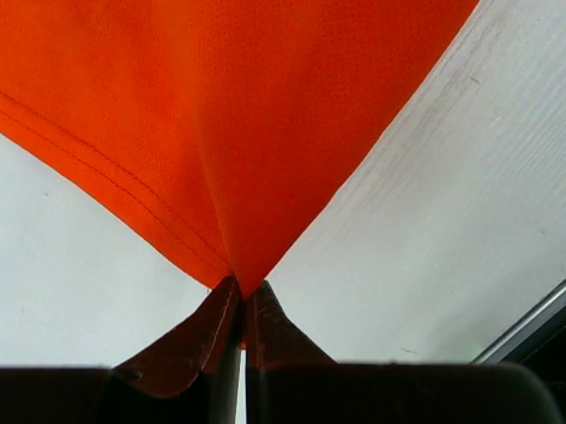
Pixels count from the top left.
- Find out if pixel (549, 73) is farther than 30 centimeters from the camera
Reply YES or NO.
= NO
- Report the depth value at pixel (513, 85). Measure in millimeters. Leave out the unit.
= 186
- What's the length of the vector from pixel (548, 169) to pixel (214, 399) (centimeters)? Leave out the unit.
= 17.9
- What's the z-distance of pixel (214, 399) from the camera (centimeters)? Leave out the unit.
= 8.3
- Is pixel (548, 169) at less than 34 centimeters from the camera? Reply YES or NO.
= YES
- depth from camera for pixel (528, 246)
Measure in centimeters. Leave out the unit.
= 22.1
